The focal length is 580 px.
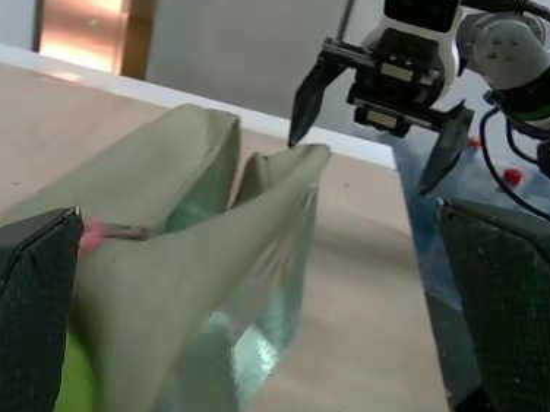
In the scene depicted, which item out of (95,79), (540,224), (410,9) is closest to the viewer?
(540,224)

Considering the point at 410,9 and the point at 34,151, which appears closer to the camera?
the point at 410,9

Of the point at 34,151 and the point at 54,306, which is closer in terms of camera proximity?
the point at 54,306

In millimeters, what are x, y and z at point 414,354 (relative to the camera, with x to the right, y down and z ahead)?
(97, 104, 417)

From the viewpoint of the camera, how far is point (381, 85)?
39.1cm

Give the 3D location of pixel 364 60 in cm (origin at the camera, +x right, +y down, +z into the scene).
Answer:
(5.8, -9.5, 37.9)

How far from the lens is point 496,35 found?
40.1 centimetres

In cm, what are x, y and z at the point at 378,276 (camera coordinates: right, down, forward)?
(8.4, 5.9, 48.9)

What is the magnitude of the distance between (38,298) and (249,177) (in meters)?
0.21

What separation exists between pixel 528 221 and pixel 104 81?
0.77m

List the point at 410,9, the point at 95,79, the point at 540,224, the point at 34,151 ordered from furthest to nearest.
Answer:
the point at 95,79, the point at 34,151, the point at 410,9, the point at 540,224

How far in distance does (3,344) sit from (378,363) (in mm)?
359

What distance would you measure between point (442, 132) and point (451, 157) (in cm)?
2.1

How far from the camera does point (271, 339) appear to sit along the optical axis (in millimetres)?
268

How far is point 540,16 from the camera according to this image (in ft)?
1.28

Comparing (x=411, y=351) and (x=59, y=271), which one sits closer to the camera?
(x=59, y=271)

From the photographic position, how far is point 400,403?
14.47 inches

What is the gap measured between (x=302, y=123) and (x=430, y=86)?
8.5cm

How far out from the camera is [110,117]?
67.3 cm

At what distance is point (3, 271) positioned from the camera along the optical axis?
0.227 ft

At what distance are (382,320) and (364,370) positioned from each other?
0.06m

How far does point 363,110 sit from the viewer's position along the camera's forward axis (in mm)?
409

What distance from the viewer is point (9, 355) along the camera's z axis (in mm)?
66
